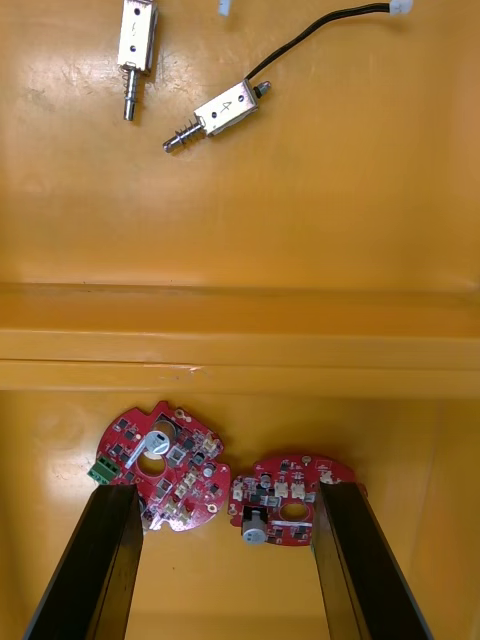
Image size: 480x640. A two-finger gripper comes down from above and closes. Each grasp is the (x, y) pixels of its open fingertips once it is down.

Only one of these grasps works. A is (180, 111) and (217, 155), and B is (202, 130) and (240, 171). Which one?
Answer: A

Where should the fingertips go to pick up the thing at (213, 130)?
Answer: [[198, 86], [234, 151]]

